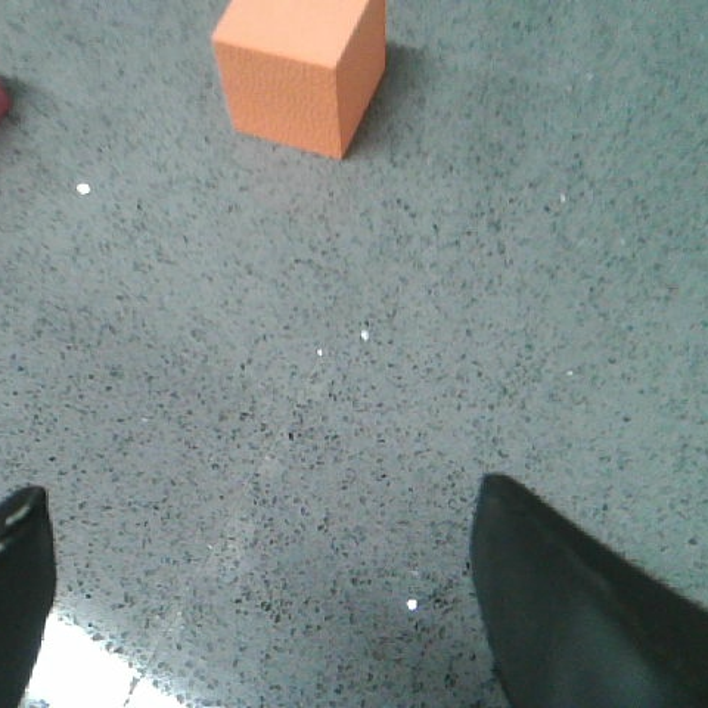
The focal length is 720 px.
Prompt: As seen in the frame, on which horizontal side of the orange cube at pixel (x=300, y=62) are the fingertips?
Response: Left.

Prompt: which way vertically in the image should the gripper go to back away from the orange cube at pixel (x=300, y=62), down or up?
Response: Down.

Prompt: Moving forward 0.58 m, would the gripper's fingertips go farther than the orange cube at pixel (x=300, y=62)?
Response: Yes.

